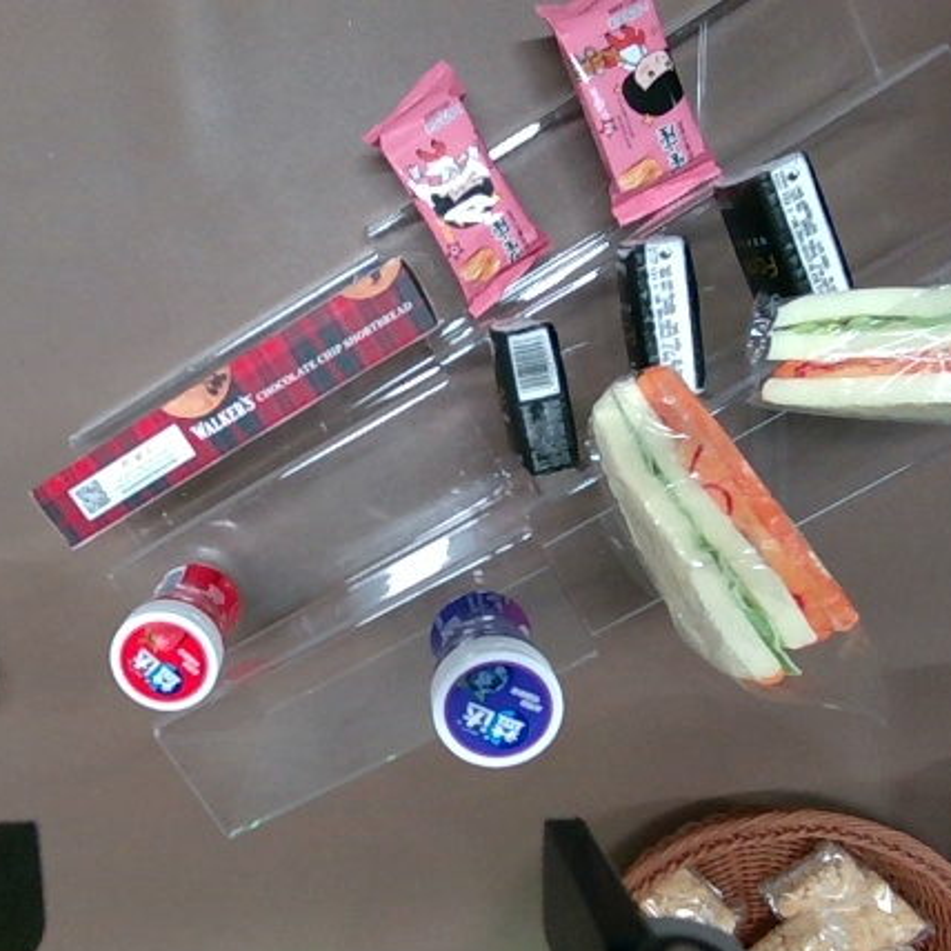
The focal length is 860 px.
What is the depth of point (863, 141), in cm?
50.3
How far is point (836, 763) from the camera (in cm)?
61.1
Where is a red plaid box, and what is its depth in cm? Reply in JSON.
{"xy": [367, 323], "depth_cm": 44.0}
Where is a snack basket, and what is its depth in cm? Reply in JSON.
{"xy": [732, 849], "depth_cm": 59.5}
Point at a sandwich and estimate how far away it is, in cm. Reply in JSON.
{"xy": [747, 589], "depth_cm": 33.8}
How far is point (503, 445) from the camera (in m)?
0.541
